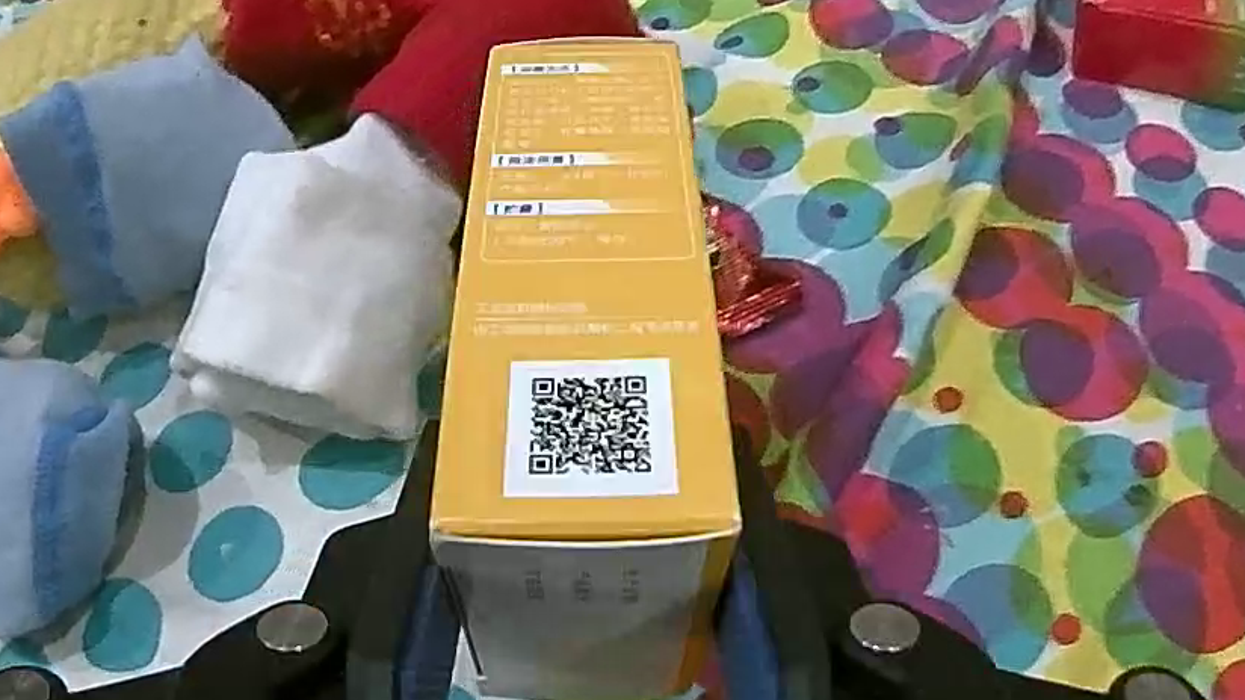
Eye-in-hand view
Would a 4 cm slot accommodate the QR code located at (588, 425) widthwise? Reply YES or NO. YES
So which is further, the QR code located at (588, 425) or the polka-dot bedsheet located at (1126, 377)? the polka-dot bedsheet
